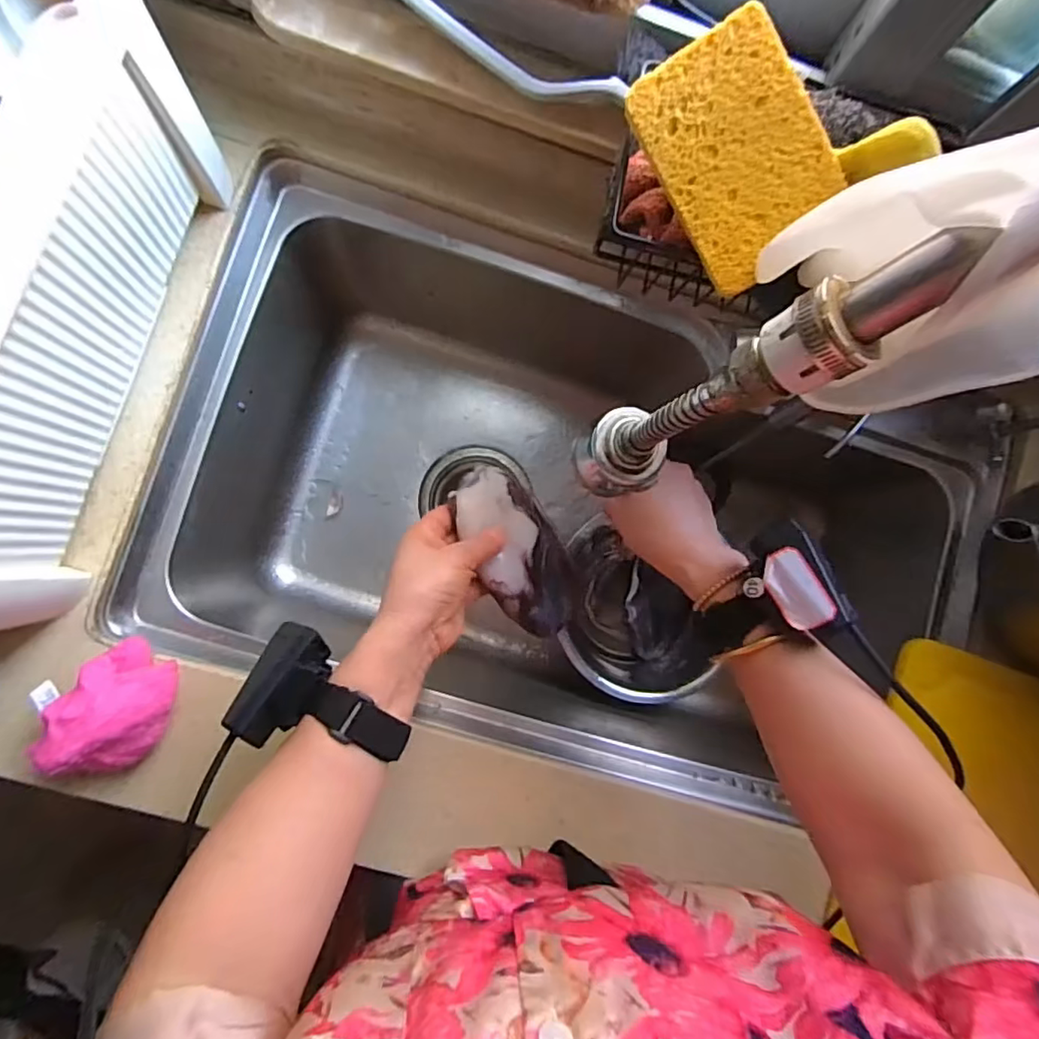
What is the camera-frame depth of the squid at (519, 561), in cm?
44.6
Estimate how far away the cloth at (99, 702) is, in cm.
41.6
